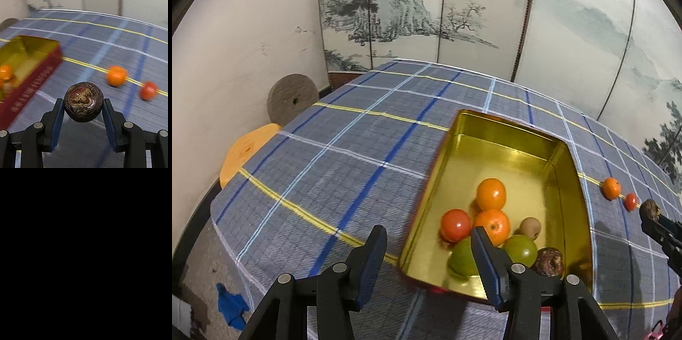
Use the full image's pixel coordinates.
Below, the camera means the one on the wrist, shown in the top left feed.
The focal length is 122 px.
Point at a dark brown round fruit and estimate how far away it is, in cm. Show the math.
Location: (83, 101)
Opposite edges: (63, 103), (103, 101)
Size in the image = √((103 − 63)² + (103 − 101)²) = 40 px
Physical size ≈ 3.7 cm
Depth = focal length × physical size ÷ size in the image = 122 × 3.7 ÷ 40 = 11.3 cm
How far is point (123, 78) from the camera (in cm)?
20.9
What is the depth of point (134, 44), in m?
0.318
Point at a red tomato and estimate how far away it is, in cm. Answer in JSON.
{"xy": [149, 90], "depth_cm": 18.0}
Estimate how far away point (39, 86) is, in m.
0.236
